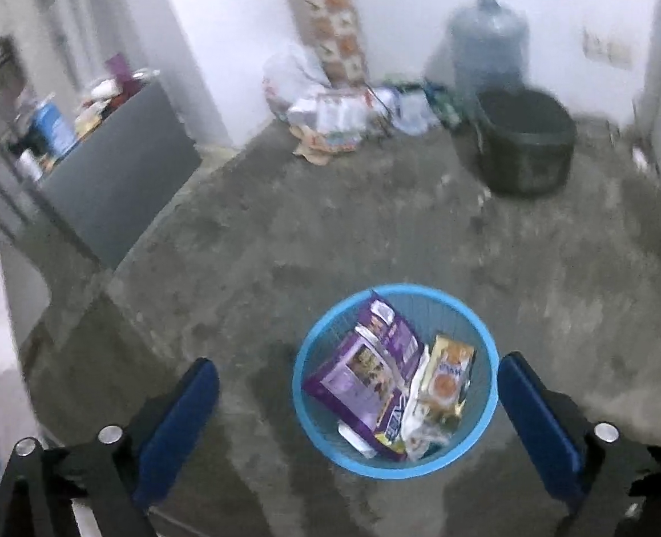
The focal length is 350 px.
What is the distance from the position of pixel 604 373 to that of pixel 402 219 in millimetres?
576

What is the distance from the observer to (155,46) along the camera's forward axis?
0.987 m

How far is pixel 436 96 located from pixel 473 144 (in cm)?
27.0

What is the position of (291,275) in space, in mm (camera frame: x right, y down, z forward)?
(-90, 16, 816)

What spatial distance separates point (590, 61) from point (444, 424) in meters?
1.166

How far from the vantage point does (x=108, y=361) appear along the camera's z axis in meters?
0.812

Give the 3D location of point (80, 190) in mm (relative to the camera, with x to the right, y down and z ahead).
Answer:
(-766, -230, 855)

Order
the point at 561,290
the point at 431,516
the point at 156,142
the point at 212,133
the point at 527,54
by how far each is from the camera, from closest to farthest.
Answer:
the point at 431,516 → the point at 561,290 → the point at 527,54 → the point at 156,142 → the point at 212,133

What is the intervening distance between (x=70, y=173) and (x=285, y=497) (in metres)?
1.008

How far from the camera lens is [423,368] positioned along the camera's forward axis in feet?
1.552

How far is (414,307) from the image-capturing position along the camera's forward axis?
0.468m

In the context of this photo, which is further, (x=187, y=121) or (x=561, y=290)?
(x=187, y=121)

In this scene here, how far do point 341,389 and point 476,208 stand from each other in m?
0.596

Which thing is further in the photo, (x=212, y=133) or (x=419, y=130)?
(x=212, y=133)

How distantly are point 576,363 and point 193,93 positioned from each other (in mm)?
1389

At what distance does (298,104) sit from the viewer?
46.05 inches

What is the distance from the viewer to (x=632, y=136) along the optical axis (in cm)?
80.7

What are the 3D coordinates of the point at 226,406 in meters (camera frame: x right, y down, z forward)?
(-0.215, 0.280, 0.656)

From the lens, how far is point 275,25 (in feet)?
3.784

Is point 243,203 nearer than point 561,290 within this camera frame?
No

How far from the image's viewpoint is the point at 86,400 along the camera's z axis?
0.749 metres

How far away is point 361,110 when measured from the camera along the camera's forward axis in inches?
40.64

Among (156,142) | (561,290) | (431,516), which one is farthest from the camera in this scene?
(156,142)
